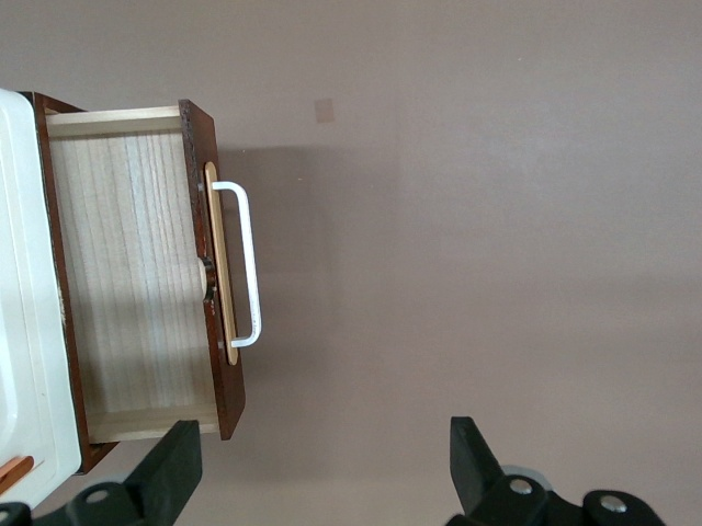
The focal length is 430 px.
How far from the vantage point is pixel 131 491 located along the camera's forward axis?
0.356 feet

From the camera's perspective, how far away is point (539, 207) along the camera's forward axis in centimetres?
56.1

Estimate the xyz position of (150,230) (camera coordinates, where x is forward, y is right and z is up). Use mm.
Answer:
(419, -201, 38)

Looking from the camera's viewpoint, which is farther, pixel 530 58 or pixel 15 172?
pixel 530 58

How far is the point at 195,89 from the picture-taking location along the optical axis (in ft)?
1.76

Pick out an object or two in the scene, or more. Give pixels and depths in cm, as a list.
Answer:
- drawer [133, 285]: 42.5 cm

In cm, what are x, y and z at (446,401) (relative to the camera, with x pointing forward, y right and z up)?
(60.5, 13.2, -18.9)

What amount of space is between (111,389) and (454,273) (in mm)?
428

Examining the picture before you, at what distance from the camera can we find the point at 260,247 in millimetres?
569

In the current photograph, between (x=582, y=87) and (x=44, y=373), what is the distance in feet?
2.17

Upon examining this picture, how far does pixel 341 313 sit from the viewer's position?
23.01 inches

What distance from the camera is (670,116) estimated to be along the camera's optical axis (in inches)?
21.36

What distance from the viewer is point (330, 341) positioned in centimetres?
59.1

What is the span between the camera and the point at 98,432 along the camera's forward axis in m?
0.42

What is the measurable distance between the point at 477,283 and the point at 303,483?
388mm

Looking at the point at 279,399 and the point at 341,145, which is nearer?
the point at 341,145

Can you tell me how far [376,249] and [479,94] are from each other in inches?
9.31

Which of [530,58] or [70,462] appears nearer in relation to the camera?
[70,462]
